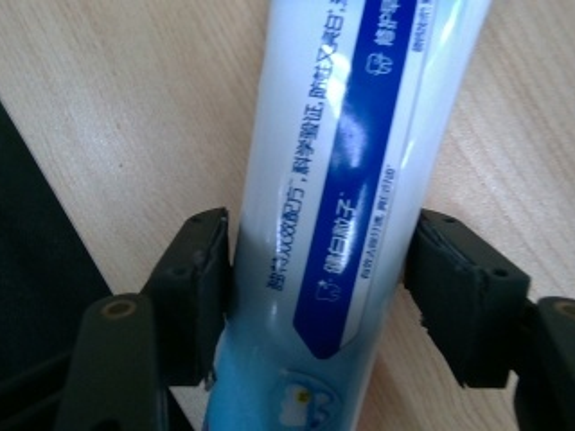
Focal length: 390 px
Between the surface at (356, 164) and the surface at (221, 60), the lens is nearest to the surface at (356, 164).
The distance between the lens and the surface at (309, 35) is 7.2 centimeters.
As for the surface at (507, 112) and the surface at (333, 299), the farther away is the surface at (507, 112).
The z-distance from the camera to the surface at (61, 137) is 11.6 centimeters.
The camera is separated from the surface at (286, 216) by 7.5 centimeters.
